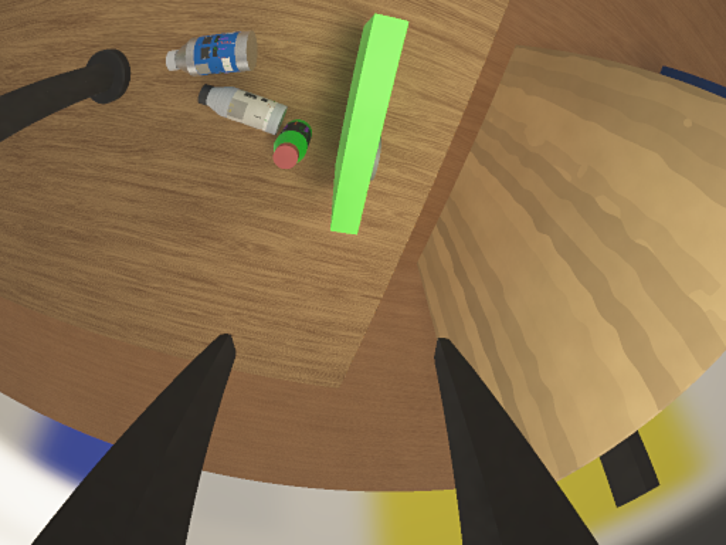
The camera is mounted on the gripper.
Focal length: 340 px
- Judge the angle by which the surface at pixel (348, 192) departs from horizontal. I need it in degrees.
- 0 deg
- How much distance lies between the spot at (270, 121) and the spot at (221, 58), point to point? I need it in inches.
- 4.3 in
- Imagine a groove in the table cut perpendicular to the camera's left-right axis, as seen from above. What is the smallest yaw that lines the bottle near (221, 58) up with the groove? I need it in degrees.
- 83 deg
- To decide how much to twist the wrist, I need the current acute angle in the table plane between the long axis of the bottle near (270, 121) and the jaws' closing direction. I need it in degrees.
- 25 deg
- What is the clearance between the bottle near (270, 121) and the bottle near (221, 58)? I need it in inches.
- 0.5 in
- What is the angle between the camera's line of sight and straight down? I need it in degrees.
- 39 deg
